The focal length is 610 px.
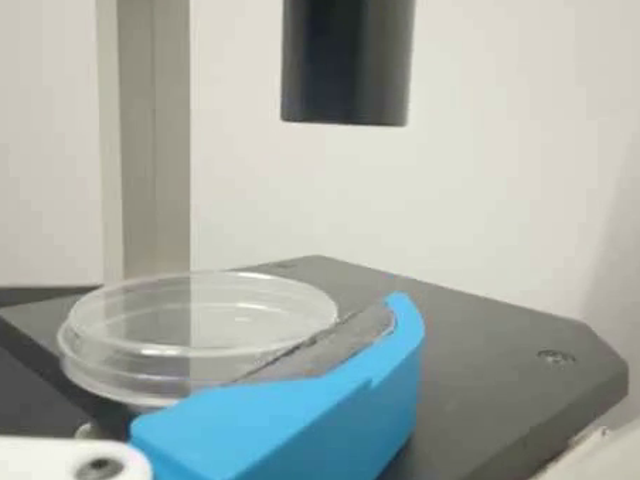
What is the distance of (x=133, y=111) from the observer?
30.5cm

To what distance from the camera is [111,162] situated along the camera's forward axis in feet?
1.027

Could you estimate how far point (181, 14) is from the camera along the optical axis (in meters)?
0.307

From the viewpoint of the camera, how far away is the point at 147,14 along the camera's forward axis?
29.8 cm

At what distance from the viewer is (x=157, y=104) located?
0.312 m

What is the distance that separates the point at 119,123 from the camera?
0.304 metres

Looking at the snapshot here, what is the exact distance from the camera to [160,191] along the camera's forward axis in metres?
0.325
